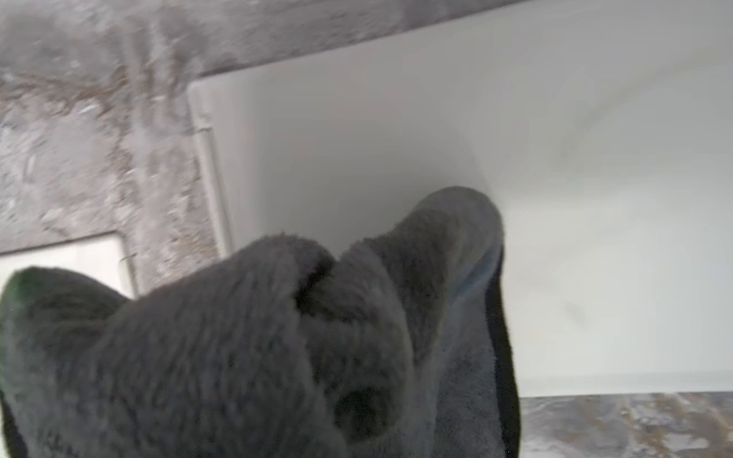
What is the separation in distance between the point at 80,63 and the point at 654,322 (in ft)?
0.913

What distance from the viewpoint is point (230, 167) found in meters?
0.173

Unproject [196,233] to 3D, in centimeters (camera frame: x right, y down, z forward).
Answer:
(-8.5, 0.2, 17.7)

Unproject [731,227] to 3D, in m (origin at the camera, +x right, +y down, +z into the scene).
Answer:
(0.135, 0.001, 0.171)

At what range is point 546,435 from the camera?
0.621 ft

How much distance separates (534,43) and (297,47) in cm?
9.3

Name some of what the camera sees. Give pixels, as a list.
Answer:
- bunched cloth [209, 389]

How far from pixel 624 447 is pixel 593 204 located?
10.6cm

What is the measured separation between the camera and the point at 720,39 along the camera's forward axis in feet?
0.535

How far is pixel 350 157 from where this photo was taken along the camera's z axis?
169 millimetres

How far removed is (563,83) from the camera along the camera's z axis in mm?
164

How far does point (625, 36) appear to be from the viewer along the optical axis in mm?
163

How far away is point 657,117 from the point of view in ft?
0.543

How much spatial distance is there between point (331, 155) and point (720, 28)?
0.469 feet

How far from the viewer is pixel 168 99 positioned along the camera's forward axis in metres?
0.169
